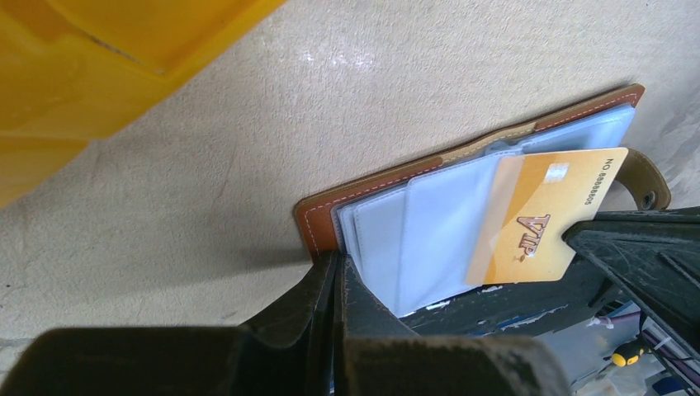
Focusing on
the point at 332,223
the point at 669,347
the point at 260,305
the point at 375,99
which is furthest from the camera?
the point at 669,347

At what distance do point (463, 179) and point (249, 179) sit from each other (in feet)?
0.270

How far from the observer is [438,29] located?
0.104 metres

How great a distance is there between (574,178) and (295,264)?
0.405ft

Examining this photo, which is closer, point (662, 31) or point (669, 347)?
point (662, 31)

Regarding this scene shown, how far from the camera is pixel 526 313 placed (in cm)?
29.9

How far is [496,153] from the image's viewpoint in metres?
0.141

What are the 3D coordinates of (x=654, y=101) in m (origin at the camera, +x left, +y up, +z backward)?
(-0.148, 0.050, -0.173)

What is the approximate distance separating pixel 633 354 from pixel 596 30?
2.307 ft

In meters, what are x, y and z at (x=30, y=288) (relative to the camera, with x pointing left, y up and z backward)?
(0.098, -0.026, -0.106)

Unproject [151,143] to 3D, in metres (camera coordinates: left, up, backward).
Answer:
(0.054, 0.015, -0.092)

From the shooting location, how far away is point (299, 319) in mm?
79

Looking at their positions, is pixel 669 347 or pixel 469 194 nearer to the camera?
pixel 469 194

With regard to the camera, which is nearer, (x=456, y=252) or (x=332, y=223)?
(x=332, y=223)

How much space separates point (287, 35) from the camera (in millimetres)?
88

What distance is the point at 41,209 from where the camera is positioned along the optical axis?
0.092m

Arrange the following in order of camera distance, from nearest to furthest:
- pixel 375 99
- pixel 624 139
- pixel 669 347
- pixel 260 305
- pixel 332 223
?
1. pixel 375 99
2. pixel 332 223
3. pixel 260 305
4. pixel 624 139
5. pixel 669 347

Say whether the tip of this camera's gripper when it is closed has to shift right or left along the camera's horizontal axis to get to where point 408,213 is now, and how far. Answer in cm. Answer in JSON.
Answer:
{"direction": "right", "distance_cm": 2.9}

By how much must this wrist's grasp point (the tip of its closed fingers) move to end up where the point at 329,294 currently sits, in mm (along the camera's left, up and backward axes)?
(-1, -1, 52)

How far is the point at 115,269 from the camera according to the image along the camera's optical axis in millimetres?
113

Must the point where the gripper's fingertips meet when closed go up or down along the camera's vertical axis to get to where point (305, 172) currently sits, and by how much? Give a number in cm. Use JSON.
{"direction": "up", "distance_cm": 3.4}

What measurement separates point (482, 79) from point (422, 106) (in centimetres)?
2.4

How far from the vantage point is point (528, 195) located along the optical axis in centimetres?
15.4

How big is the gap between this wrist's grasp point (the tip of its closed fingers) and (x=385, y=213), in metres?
0.030

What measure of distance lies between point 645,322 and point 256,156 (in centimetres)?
74.8

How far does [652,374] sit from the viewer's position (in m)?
0.762
